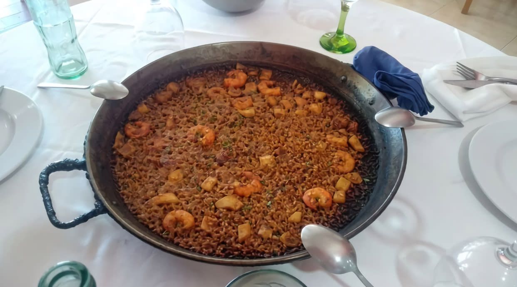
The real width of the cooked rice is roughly 431 mm.
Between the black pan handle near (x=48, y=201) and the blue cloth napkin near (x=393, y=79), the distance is 583 mm.
